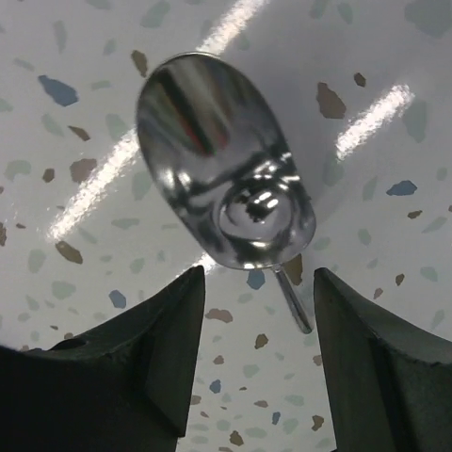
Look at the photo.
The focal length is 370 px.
> Which way is the metal scoop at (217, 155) from the gripper, left or right?
left
> How far in the gripper's pointing direction does the metal scoop lie beyond the fingertips in cm?
3.4
